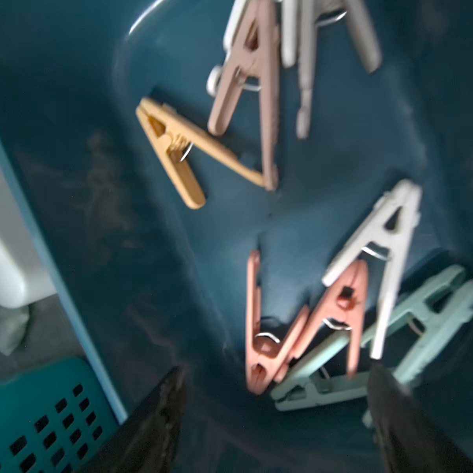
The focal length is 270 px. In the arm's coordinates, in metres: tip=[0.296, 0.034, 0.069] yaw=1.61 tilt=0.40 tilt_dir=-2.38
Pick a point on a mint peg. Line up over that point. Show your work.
Mint peg: at (449, 299)
Going straight down, the gripper lands at: (296, 317)
Offset right in the picture ≈ 0.068 m
Offset up in the picture ≈ 0.018 m
Picture right, in the arm's axes = (cos(yaw), sin(yaw)) = (cos(1.61), sin(1.61)) = (-0.039, 0.999)
Picture up, in the arm's axes = (-sin(yaw), cos(yaw)) = (-0.999, -0.039)
Move = offset right * picture right + offset up * picture up = 0.068 * (-0.039, 0.999) + 0.018 * (-0.999, -0.039) = (-0.021, 0.067) m
Goal = tip + move = (0.296, 0.034) + (-0.021, 0.067) = (0.275, 0.101) m
Distance to move = sqrt((-0.021)^2 + 0.067^2) = 0.070 m
Lined up before moving (within 0.02 m)? 0.070 >= 0.02, so no
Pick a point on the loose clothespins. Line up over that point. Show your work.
Loose clothespins: at (292, 340)
Going straight down, the gripper lands at: (296, 317)
Offset right in the picture ≈ -0.001 m
Offset up in the picture ≈ -0.011 m
Picture right, in the arm's axes = (cos(yaw), sin(yaw)) = (cos(1.61), sin(1.61)) = (-0.039, 0.999)
Picture up, in the arm's axes = (-sin(yaw), cos(yaw)) = (-0.999, -0.039)
Move = offset right * picture right + offset up * picture up = -0.001 * (-0.039, 0.999) + (-0.011) * (-0.999, -0.039) = (0.011, -0.001) m
Goal = tip + move = (0.296, 0.034) + (0.011, -0.001) = (0.307, 0.033) m
Distance to move = sqrt(0.011^2 + (-0.001)^2) = 0.011 m
Lined up before moving (within 0.02 m)? 0.011 < 0.02, so yes
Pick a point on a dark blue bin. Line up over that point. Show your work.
Dark blue bin: at (64, 246)
Going straight down, the gripper lands at: (296, 317)
Offset right in the picture ≈ -0.085 m
Offset up in the picture ≈ 0.042 m
Picture right, in the arm's axes = (cos(yaw), sin(yaw)) = (cos(1.61), sin(1.61)) = (-0.039, 0.999)
Picture up, in the arm's axes = (-sin(yaw), cos(yaw)) = (-0.999, -0.039)
Move = offset right * picture right + offset up * picture up = -0.085 * (-0.039, 0.999) + 0.042 * (-0.999, -0.039) = (-0.039, -0.087) m
Goal = tip + move = (0.296, 0.034) + (-0.039, -0.087) = (0.257, -0.053) m
Distance to move = sqrt((-0.039)^2 + (-0.087)^2) = 0.095 m
Lined up before moving (within 0.02 m)? 0.095 >= 0.02, so no
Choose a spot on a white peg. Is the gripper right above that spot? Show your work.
White peg: at (387, 246)
Going straight down, the gripper lands at: (296, 317)
Offset right in the picture ≈ 0.041 m
Offset up in the picture ≈ 0.040 m
Picture right, in the arm's axes = (cos(yaw), sin(yaw)) = (cos(1.61), sin(1.61)) = (-0.039, 0.999)
Picture up, in the arm's axes = (-sin(yaw), cos(yaw)) = (-0.999, -0.039)
Move = offset right * picture right + offset up * picture up = 0.041 * (-0.039, 0.999) + 0.040 * (-0.999, -0.039) = (-0.042, 0.039) m
Goal = tip + move = (0.296, 0.034) + (-0.042, 0.039) = (0.254, 0.073) m
Distance to move = sqrt((-0.042)^2 + 0.039^2) = 0.057 m
Lined up (within 0.02 m)? 0.057 >= 0.02, so no
